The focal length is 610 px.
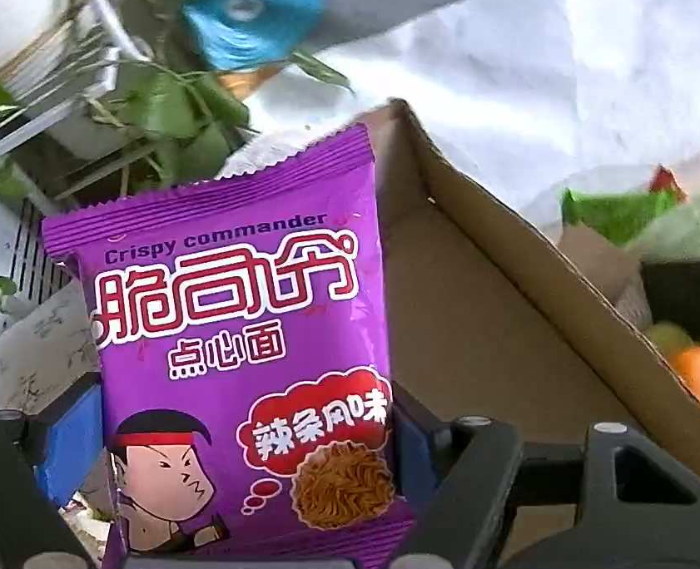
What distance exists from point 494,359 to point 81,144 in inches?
21.52

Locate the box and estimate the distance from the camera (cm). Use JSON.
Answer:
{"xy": [507, 326], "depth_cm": 31.8}

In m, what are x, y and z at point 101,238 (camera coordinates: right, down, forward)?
(-0.052, -0.010, 0.123)

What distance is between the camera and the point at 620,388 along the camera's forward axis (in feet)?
0.875

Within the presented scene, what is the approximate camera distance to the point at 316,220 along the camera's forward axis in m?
0.125

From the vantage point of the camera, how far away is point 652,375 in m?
0.232

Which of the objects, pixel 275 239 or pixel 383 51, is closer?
pixel 275 239

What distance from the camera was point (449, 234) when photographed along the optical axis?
362 mm

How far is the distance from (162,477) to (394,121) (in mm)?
263

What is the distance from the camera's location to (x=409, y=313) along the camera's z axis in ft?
1.125

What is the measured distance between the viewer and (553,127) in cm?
57.8

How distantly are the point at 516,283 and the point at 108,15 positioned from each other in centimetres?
31.1

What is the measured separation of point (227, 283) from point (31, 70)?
355 millimetres

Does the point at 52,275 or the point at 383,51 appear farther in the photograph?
the point at 52,275

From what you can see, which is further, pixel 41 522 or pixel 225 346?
pixel 225 346

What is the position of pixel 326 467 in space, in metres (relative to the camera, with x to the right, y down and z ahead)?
(-0.004, 0.035, 0.116)

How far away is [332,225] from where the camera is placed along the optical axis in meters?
0.125

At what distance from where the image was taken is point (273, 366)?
11.8cm
